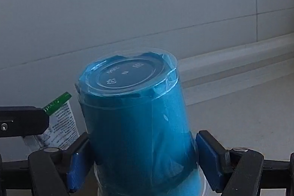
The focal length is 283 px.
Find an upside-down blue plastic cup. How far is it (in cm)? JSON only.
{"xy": [136, 134], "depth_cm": 10.2}
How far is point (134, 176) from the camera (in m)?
0.107
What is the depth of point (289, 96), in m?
0.406
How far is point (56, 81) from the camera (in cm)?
38.7
